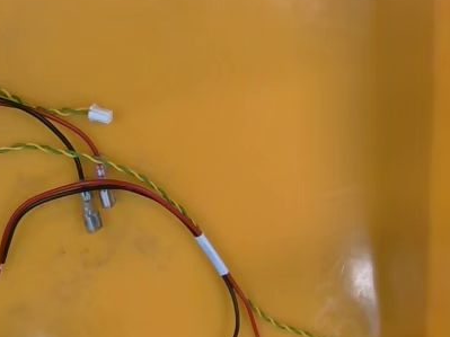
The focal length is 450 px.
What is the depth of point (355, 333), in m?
0.229
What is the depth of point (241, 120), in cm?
18.1
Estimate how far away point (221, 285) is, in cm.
21.0
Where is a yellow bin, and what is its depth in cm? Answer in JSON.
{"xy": [301, 68], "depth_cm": 17.6}
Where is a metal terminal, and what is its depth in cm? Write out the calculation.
Pixel: (91, 219)
Opposite edges: (85, 192), (95, 231)
Span in the image = sqrt((95 - 85)^2 + (231 - 192)^2) = 40 px
True span: about 1.7 cm
Depth = focal length * true span / span in the image = 450 * 1.7 / 40 = 19.1 cm
